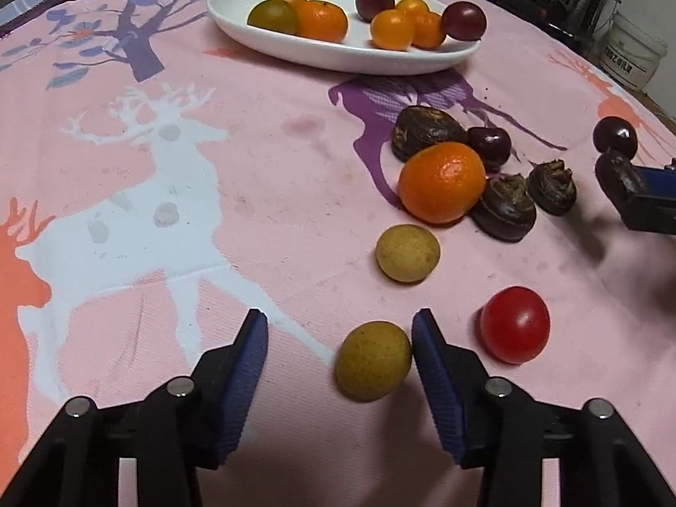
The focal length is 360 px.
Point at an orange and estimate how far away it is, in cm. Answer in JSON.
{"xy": [442, 181], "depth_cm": 15.3}
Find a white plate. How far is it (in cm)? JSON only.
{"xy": [231, 4], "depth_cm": 28.5}
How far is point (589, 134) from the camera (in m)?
0.27
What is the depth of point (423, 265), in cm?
14.1
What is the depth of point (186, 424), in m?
0.07
